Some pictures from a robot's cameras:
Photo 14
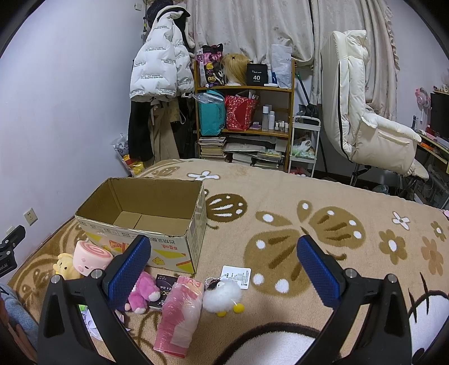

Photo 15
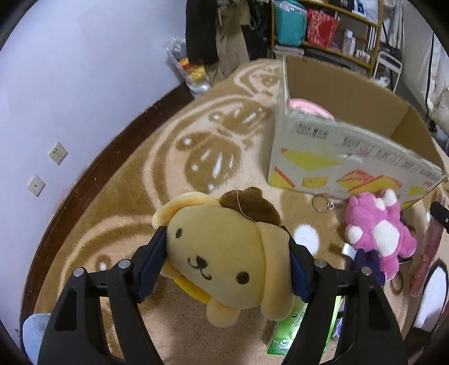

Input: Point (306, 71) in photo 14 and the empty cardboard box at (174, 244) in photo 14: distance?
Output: 1.438 metres.
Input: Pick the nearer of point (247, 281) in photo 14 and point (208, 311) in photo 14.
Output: Point (208, 311) in photo 14.
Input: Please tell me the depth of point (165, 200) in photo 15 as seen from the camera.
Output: 0.209 metres.
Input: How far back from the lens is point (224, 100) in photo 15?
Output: 0.318 metres.
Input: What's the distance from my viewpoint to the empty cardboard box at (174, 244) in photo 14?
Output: 0.233 metres.
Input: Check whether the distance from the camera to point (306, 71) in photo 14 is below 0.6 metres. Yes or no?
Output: No.
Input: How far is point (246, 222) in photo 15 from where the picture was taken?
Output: 0.093 metres.
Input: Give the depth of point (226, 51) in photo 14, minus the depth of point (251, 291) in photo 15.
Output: 0.981 metres.
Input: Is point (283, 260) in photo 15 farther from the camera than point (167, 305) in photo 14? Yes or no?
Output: No.
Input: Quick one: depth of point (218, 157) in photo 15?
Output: 0.236 metres.
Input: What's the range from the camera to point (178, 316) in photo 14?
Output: 0.184 metres.
